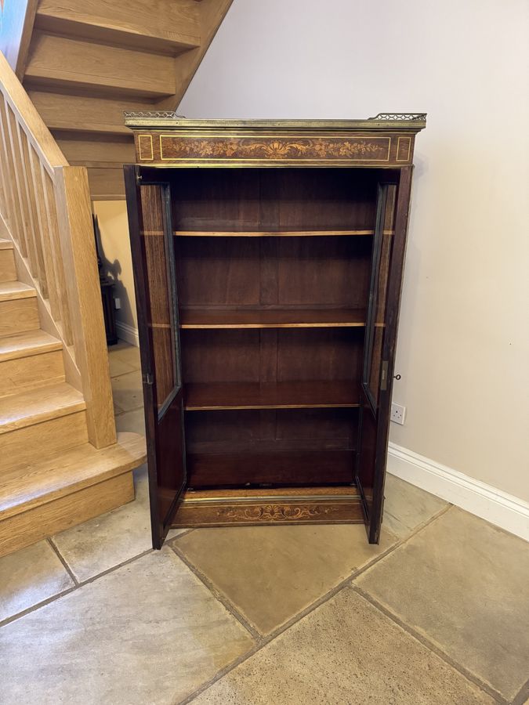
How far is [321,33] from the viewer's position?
2.10 metres

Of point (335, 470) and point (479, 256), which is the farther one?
point (335, 470)

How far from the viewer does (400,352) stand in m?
2.24

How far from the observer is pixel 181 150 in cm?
155

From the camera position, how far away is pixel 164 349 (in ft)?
6.10

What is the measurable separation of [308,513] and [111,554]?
32.6 inches

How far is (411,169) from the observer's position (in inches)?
58.3

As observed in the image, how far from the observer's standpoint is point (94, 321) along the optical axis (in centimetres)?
200

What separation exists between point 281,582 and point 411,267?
4.65ft

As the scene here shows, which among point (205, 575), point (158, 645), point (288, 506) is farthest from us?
point (288, 506)

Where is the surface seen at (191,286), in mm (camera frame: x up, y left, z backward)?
(295, 325, -2088)

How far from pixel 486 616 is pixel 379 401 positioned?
802mm

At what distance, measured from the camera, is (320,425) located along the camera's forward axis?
2352mm

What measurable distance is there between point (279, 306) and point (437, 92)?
1.06 metres

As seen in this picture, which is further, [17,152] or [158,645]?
[17,152]

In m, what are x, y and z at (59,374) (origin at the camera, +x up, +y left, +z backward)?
(-0.11, 1.00, -2.29)

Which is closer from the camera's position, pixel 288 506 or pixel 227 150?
pixel 227 150

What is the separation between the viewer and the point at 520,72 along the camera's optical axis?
1.62 meters

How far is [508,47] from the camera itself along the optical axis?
1.63 meters

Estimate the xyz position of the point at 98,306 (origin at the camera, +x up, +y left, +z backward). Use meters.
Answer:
(0.20, 0.71, -2.00)

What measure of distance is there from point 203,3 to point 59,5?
0.77m

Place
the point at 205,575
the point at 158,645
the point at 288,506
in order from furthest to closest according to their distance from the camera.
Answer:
the point at 288,506 → the point at 205,575 → the point at 158,645

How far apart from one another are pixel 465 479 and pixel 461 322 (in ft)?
2.36
